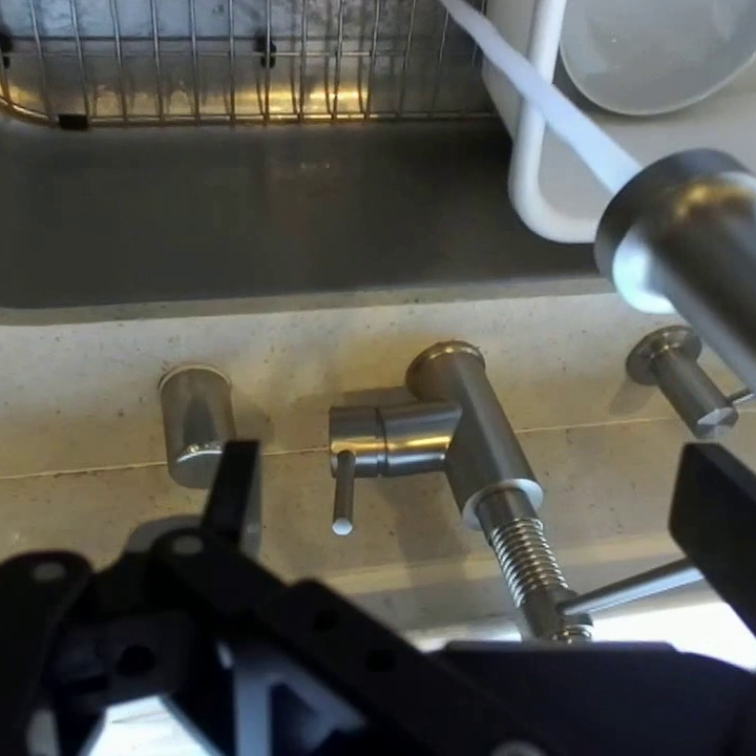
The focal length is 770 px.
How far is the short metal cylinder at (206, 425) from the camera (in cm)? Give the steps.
Real size ≈ 4.1 cm
Endpoints: (164, 430), (234, 422)
Apparent size = √((234 - 164)² + (430 - 422)²) = 70 px
Distance = focal length · real size / apparent size = 770 · 4.1 / 70 = 45.1 cm
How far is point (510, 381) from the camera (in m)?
0.536
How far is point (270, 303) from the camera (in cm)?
46.6
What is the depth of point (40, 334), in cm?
44.0
